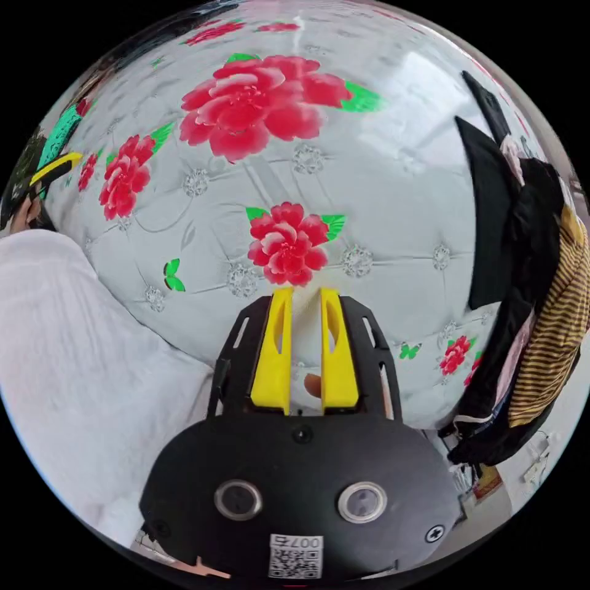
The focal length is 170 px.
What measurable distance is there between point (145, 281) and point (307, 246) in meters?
0.202

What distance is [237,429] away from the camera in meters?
0.045

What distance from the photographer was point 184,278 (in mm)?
167

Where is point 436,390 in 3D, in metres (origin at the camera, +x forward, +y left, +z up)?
(0.244, -0.277, -0.177)

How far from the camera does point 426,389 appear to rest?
0.238 m

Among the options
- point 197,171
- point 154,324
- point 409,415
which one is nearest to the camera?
point 197,171

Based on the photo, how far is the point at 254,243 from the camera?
0.161 m

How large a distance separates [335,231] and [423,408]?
378 millimetres

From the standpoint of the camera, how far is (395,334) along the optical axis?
19.7cm

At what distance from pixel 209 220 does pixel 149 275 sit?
0.105 m

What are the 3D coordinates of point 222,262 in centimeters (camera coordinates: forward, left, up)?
(16.5, 7.5, 3.9)

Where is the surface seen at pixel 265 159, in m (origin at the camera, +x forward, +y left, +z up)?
(0.137, 0.031, 0.140)

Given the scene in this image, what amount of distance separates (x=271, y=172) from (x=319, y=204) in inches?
2.27

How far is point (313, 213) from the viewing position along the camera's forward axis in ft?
0.507

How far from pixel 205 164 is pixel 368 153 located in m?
0.175

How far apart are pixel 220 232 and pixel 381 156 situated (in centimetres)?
19.4

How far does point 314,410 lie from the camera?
24.3 cm

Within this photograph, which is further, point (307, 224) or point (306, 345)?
point (306, 345)

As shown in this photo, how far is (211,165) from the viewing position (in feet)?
0.445

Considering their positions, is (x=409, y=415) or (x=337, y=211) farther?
(x=409, y=415)

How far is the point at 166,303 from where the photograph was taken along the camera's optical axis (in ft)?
0.572

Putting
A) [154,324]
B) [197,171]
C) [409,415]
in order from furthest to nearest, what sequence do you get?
[409,415] > [154,324] > [197,171]
